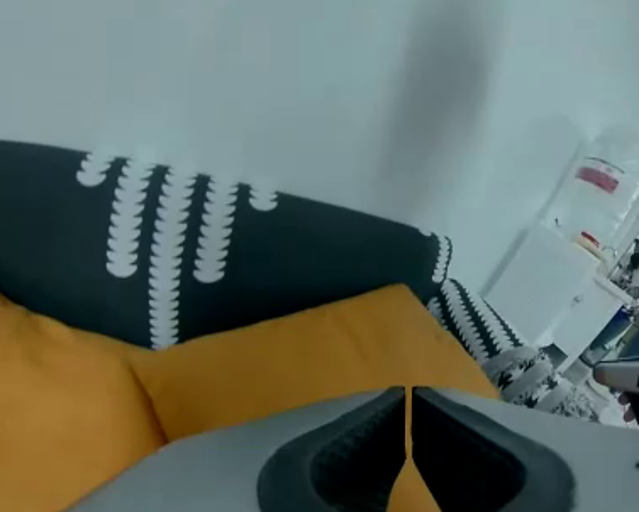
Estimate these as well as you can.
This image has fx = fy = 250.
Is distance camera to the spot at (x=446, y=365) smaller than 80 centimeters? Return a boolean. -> True
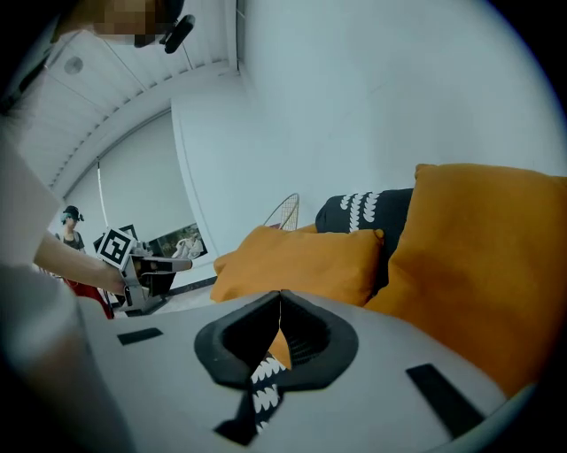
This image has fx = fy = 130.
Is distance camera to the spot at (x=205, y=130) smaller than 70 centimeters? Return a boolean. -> False
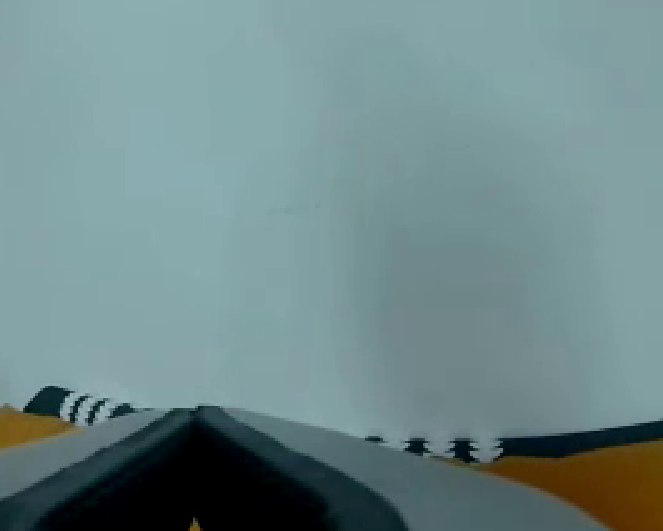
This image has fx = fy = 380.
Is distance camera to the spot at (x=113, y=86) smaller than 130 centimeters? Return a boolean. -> True
